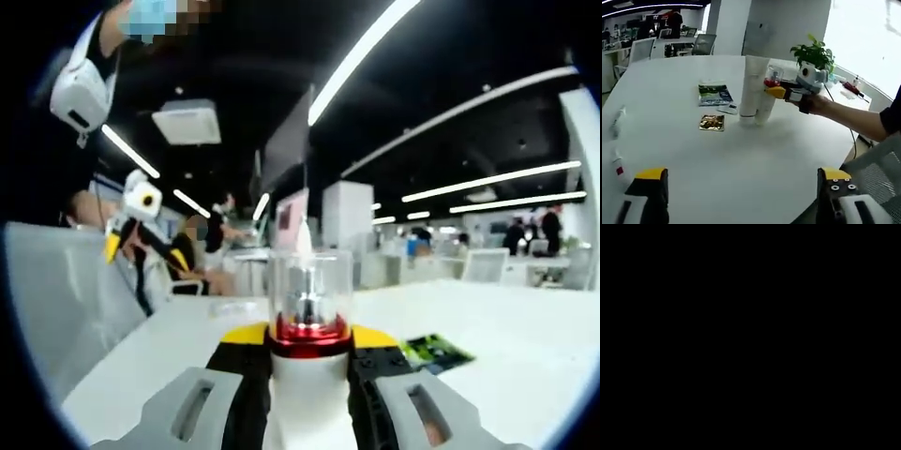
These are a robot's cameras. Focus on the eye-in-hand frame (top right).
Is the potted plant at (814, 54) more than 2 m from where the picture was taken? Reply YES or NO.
NO.
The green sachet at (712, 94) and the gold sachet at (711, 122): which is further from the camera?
The green sachet.
